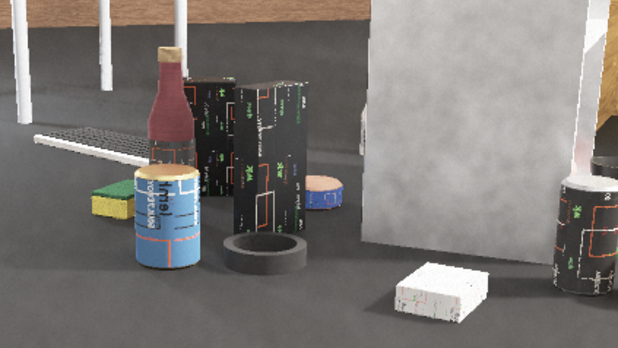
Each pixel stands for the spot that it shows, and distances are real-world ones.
Question: Calculate the distance from pixel (500, 241) to pixel (209, 187).
Answer: ~18.4 in

Question: What's the z-distance of pixel (243, 144) from the camera?
Answer: ~47.1 in

Question: how far between pixel (260, 198) and pixel (243, 144)
Answer: ~2.8 in

Question: Depth reading at pixel (500, 241)?
Answer: ~46.3 in

Question: Determine whether pixel (260, 198) is positioned at a distance of less than 70 in from the camera. (yes/no)
Answer: yes

